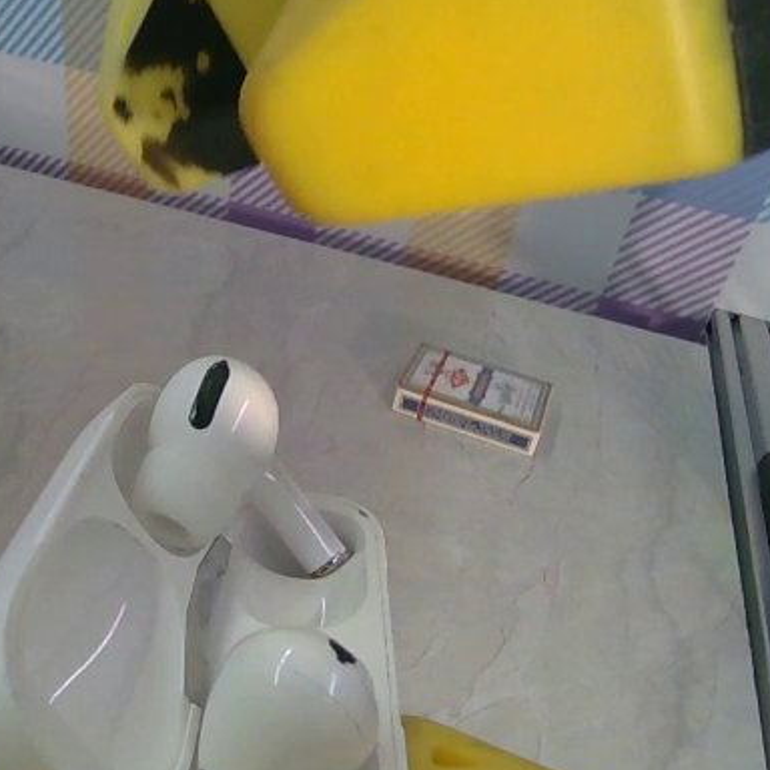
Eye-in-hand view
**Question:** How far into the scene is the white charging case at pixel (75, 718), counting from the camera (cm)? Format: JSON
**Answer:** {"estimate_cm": 6.1}

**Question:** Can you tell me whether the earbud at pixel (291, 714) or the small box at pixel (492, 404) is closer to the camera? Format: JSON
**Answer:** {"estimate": "earbud"}

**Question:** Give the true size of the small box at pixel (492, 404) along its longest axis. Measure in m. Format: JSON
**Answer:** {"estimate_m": 0.087}

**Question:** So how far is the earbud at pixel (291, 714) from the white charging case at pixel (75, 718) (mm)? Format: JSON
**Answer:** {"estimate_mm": 19}

